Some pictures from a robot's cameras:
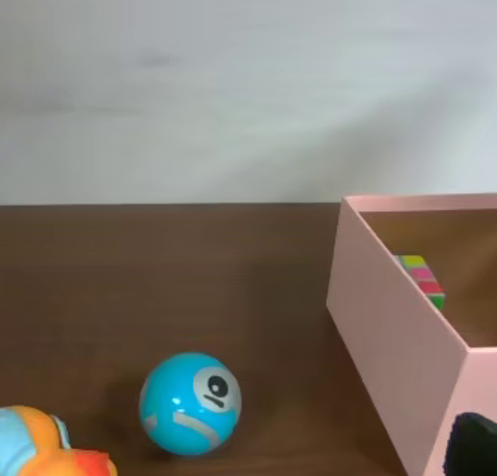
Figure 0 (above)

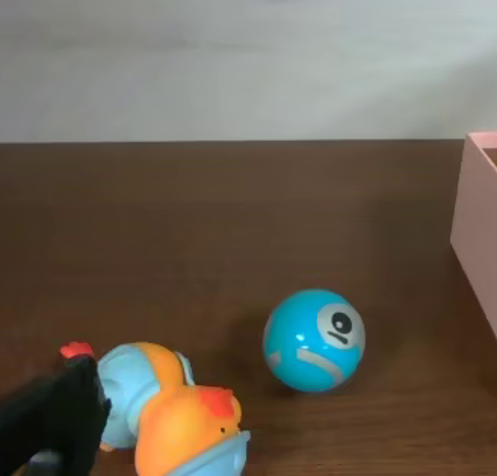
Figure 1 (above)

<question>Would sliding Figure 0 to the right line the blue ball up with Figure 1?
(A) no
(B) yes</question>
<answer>(B)</answer>
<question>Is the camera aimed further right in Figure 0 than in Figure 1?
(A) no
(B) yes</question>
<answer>(B)</answer>
